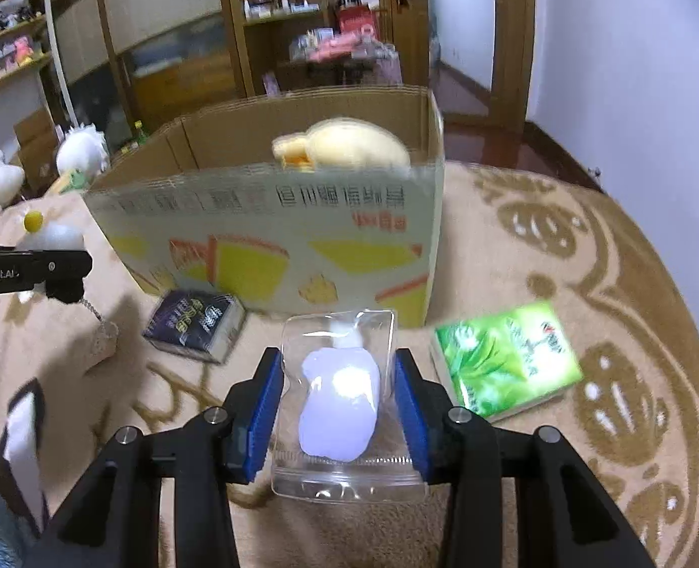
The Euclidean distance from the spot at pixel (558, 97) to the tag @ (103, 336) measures 201.7 cm.
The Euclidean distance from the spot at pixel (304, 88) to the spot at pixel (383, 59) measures 46.6 cm.
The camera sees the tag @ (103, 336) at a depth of 19.9 cm.
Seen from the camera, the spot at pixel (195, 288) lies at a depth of 20.9 cm.
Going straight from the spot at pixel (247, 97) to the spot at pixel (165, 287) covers 122.6 cm.
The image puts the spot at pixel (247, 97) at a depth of 110.1 cm.
